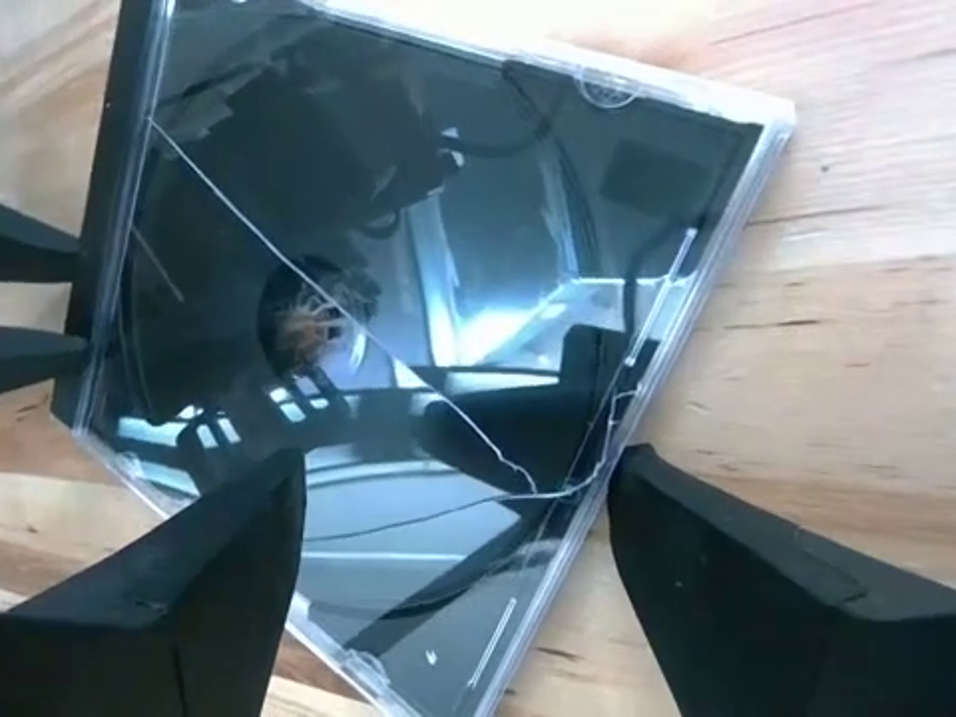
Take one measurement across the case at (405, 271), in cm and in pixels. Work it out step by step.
Physical size ≈ 11.6 cm
Endpoints: (312, 649), (464, 38)
Size in the image = √((464 − 312)² + (649 − 38)²) = 630 px
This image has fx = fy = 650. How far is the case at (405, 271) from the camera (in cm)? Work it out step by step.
Distance = focal length × physical size / size in the image = 650 × 11.6 / 630 = 12.0 cm
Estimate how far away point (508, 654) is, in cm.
10.7
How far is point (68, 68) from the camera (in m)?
0.16
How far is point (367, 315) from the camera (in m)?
0.12
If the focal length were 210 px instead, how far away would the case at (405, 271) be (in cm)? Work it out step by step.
Distance = focal length × physical size / size in the image = 210 × 11.6 / 630 = 3.9 cm
